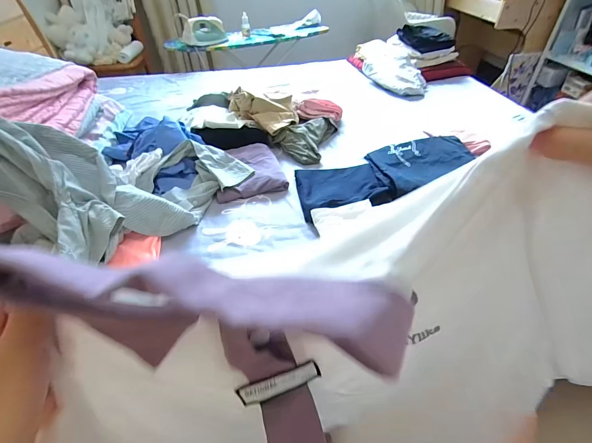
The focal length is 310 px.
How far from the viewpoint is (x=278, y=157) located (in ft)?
3.13

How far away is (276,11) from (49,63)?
5.600 ft

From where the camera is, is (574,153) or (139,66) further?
(139,66)

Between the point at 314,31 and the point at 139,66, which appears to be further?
the point at 139,66

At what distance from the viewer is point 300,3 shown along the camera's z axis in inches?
83.02

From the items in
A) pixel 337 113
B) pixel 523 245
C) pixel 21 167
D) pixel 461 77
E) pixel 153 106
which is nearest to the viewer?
pixel 523 245

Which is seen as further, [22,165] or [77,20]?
[77,20]

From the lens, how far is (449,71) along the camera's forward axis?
4.459 ft

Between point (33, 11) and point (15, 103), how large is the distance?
4.844 feet

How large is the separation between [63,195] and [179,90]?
944 millimetres

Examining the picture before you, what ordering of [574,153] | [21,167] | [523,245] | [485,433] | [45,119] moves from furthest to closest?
[45,119] > [21,167] > [485,433] > [523,245] > [574,153]

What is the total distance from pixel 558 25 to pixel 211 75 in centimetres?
172.2

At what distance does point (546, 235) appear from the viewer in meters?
0.22

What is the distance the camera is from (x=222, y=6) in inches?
79.90

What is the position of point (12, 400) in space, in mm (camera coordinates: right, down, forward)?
(-164, 104, 181)

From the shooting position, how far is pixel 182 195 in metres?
0.77

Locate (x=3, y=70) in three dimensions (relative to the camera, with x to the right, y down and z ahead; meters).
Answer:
(-0.704, -0.364, 0.751)

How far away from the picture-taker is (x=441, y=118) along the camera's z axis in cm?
106.8

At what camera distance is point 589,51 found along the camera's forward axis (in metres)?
1.46

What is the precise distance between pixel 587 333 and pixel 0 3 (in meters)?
1.89

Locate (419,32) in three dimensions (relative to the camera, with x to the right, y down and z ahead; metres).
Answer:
(0.540, -0.829, 1.364)

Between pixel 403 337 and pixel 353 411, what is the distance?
0.33 meters

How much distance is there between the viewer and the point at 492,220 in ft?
0.69
